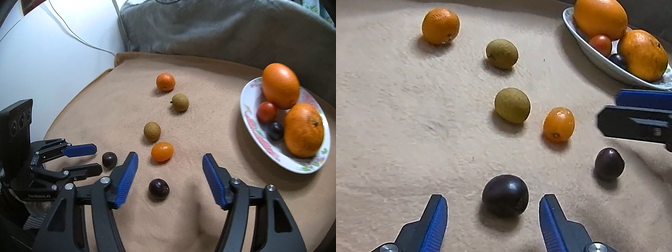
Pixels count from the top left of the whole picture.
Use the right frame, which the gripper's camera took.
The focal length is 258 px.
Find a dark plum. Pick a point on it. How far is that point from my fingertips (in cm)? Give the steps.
Where the fingertips would meet: at (493, 202), depth ≈ 13.1 cm
Dark plum: at (505, 195), depth ≈ 12.9 cm
Ahead = object depth − fingertip depth = 12.9 − 13.1 = -0.2 cm
Right of the fingertips ≈ 0.6 cm
Down from the fingertips ≈ -0.4 cm
Straight-line distance = √(ahead² + right² + down²) = √((-0.2)² + 0.6² + (-0.4)²) = 0.7 cm
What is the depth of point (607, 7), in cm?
26.5
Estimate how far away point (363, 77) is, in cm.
18.2
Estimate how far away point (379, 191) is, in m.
0.13
